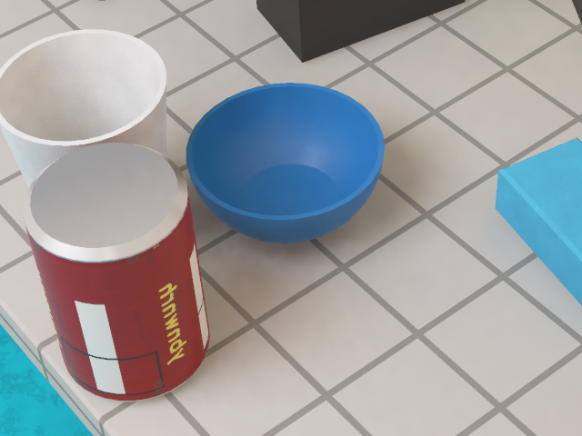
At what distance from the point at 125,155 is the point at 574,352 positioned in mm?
239

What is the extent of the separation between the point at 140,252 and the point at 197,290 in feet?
0.203

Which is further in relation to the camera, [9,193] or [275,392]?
[9,193]

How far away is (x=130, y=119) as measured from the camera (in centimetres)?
72.0

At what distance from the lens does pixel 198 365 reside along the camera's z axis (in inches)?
26.14

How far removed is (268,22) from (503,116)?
166 millimetres

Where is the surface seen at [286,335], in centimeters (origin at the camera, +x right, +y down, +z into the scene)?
(-0.2, 5.9, 68.2)

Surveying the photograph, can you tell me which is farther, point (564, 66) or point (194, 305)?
point (564, 66)

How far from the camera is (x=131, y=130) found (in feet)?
2.104

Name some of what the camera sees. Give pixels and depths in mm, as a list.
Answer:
- can [119, 269]: 585 mm

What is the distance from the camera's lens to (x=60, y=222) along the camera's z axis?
59.1 centimetres

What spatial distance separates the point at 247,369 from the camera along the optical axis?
0.668m

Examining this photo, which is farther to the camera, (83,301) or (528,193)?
(528,193)

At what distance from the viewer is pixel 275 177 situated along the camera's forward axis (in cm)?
75.5

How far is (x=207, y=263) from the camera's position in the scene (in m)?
0.718

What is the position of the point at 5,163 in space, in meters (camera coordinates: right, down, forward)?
(-0.164, -0.032, 0.780)

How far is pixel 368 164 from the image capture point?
0.729m

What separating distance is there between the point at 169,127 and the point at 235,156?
6.1cm
